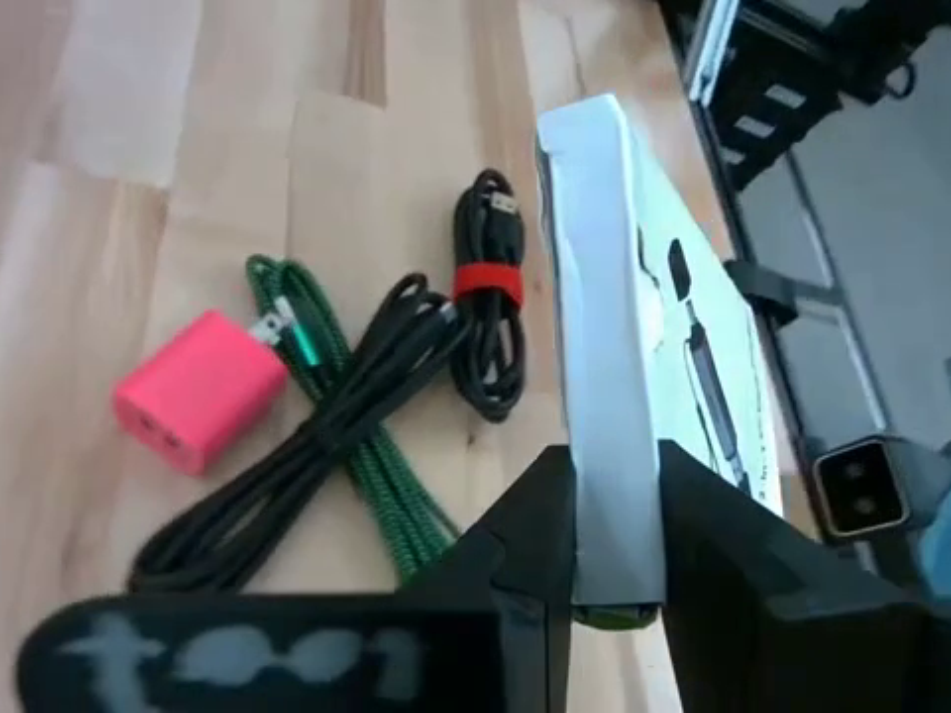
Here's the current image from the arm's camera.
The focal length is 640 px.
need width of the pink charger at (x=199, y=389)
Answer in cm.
around 3.6 cm
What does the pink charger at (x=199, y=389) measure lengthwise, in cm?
around 6.6 cm
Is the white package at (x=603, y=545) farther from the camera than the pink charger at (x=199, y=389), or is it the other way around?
the pink charger
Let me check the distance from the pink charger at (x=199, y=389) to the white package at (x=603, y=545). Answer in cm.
around 15.6 cm
